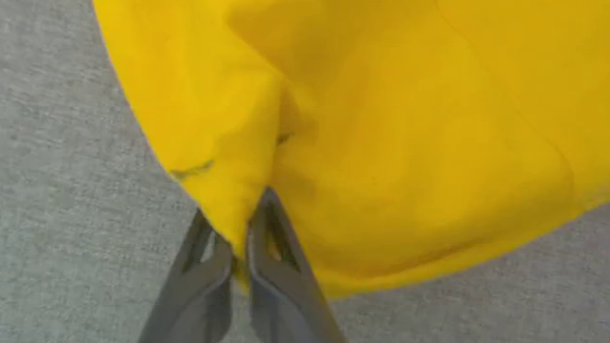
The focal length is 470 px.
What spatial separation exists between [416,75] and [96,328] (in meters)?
0.116

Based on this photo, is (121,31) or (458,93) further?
(458,93)

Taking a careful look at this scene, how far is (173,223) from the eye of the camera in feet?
0.435

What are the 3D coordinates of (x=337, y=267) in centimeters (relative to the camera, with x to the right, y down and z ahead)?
(0.8, 2.7, 13.7)

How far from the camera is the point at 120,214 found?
0.129m

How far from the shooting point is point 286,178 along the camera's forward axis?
0.419 ft

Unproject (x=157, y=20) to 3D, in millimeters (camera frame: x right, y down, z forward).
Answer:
(-39, -39, 118)

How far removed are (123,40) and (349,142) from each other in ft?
0.221

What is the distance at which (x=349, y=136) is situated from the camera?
13.6 cm

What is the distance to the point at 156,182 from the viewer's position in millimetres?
130

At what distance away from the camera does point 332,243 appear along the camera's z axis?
0.440 feet

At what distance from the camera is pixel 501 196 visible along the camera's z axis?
0.467ft

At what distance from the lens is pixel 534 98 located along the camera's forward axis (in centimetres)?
15.3

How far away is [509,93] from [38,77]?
0.451 feet

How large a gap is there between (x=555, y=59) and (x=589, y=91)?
0.014 metres

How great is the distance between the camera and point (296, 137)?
0.129 meters

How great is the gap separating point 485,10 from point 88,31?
120 mm

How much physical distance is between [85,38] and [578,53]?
152 mm

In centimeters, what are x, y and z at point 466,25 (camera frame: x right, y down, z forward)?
(5.0, -4.6, 15.0)
